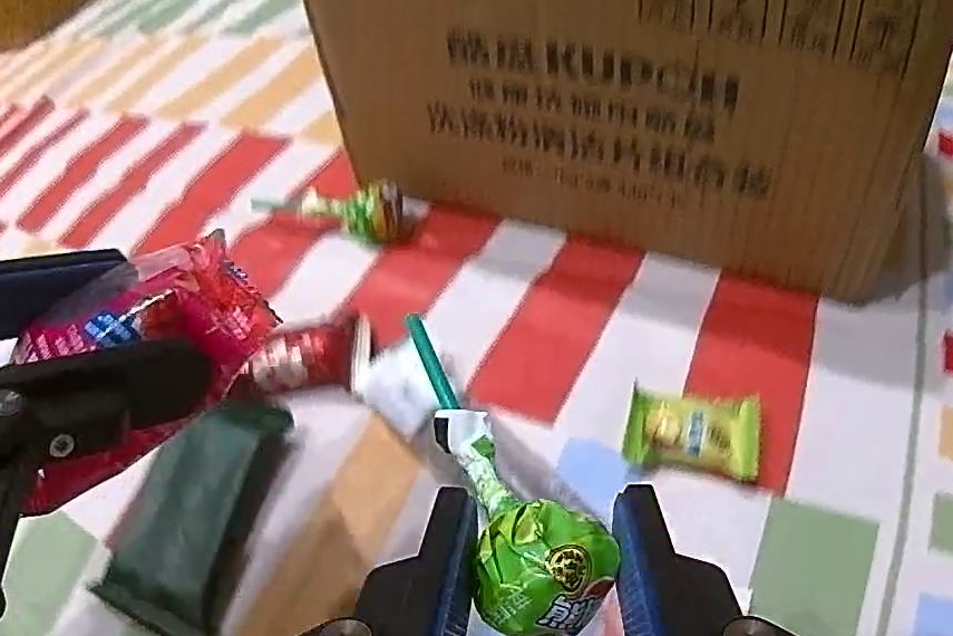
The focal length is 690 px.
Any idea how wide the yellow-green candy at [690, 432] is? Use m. 0.023 m
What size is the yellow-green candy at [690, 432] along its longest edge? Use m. 0.044 m
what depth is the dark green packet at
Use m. 0.197 m
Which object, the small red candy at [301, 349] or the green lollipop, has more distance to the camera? the small red candy
